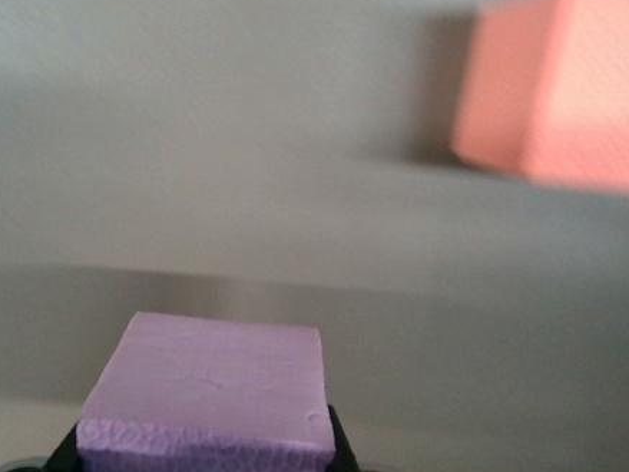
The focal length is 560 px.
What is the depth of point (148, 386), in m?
0.14
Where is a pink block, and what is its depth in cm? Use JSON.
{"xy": [581, 95], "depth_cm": 15.8}
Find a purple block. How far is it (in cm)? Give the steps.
Location: (205, 439)
Edges: (78, 444), (333, 444)
Apparent size = 333 - 78 = 255 px
True size ~ 5.8 cm
Depth = focal length * true size / apparent size = 560 * 5.8 / 255 = 12.7 cm
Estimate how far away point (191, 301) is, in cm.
24.7
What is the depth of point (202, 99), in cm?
22.4
